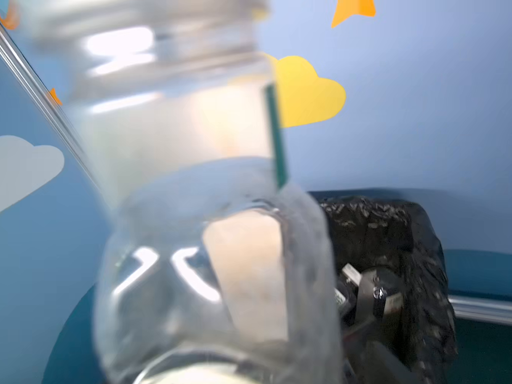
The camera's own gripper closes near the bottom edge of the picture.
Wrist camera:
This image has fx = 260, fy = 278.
(1) By how much, and which way, is the bin located at (401, 221) off to the side of the gripper? Use a full sentence.
Solution: The side-to-side move that centers the gripper on the bin located at (401, 221) is 22.7 centimeters to the right.
(2) how far till the fingertips are even with the bin located at (401, 221)
Use a full sentence.
Solution: Moving straight along its axis, the tool tip reaches the level of the bin located at (401, 221) after 27.6 centimeters.
